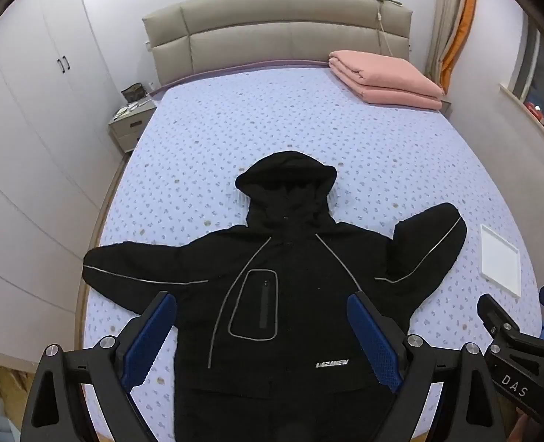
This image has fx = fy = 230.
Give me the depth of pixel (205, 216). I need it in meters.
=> about 0.674 m
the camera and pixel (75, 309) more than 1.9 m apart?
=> no
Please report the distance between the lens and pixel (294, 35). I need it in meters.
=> about 1.147 m
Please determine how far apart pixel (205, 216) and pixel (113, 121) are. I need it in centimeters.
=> about 154.4 cm
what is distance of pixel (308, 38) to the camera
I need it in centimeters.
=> about 116.2 cm
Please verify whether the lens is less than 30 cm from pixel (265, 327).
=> no
